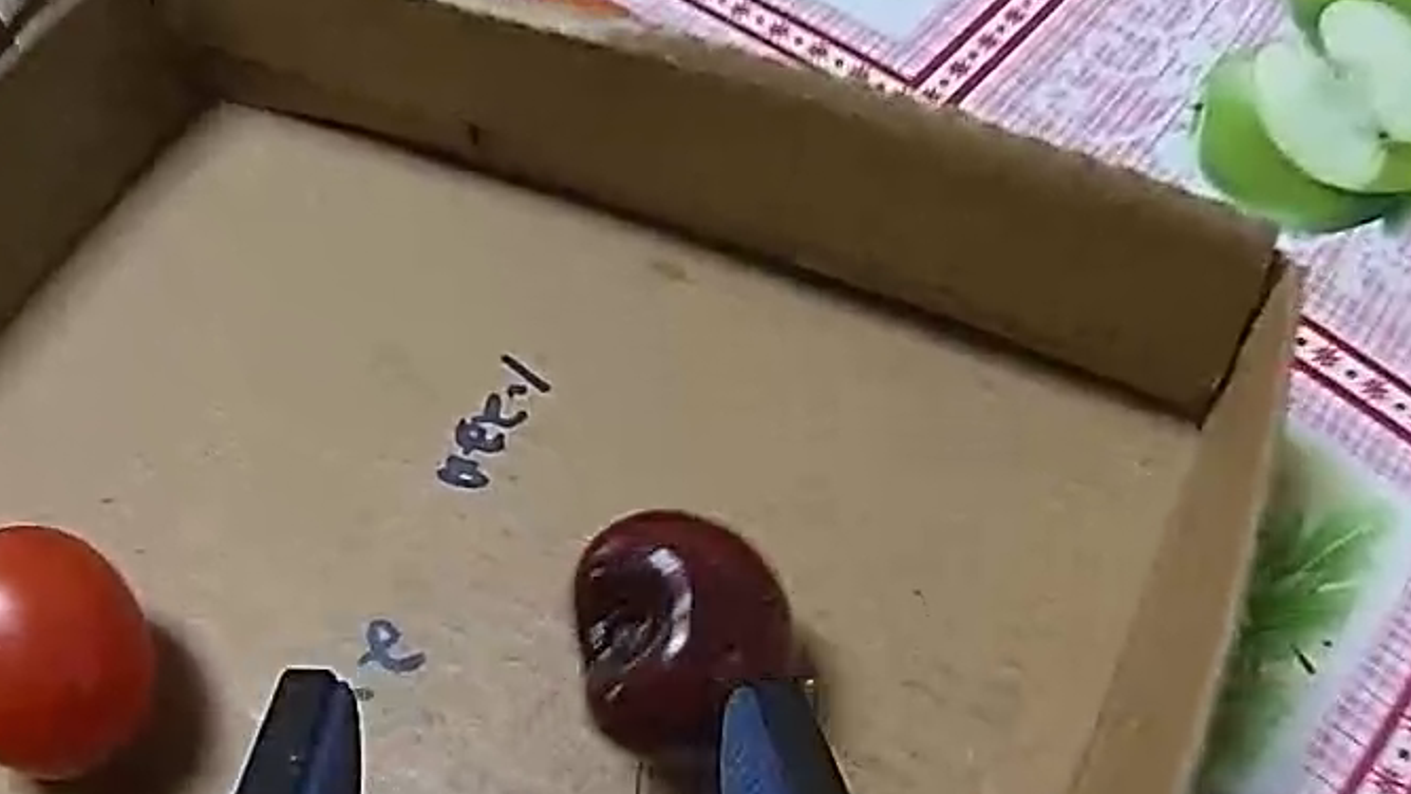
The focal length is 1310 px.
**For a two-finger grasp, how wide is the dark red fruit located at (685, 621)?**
1.0 inches

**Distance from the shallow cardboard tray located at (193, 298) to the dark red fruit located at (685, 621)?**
4.6 inches

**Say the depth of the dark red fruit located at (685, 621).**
5.6 inches

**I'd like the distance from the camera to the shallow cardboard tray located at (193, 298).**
8.7 inches

